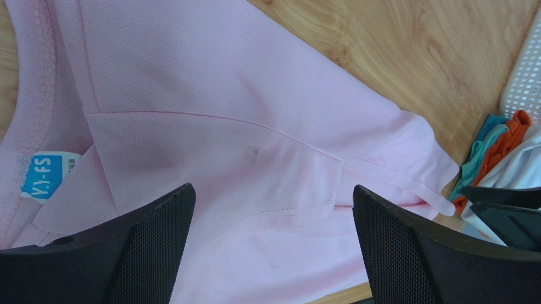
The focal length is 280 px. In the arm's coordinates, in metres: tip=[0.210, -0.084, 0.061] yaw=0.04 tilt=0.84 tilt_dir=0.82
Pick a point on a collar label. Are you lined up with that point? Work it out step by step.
Collar label: at (45, 175)
Going straight down, the gripper lands at: (225, 162)
Error right in the image ≈ -0.096 m
Error up in the image ≈ 0.014 m (measured in the arm's xy plane; from this camera angle, the point appears below the landing spot)
Image right, in the arm's axes = (cos(yaw), sin(yaw)) = (cos(0.04), sin(0.04)) = (0.999, 0.040)
Image up, in the arm's axes = (-sin(yaw), cos(yaw)) = (-0.040, 0.999)
Move = error right · image right + error up · image up = -0.096 · (0.999, 0.040) + 0.014 · (-0.040, 0.999) = (-0.096, 0.010) m
Goal = tip + move = (0.210, -0.084) + (-0.096, 0.010) = (0.114, -0.074) m
Length of the move = √((-0.096)² + 0.010²) = 0.097 m
Lined up (within 0.02 m)? 0.097 ≥ 0.02, so no
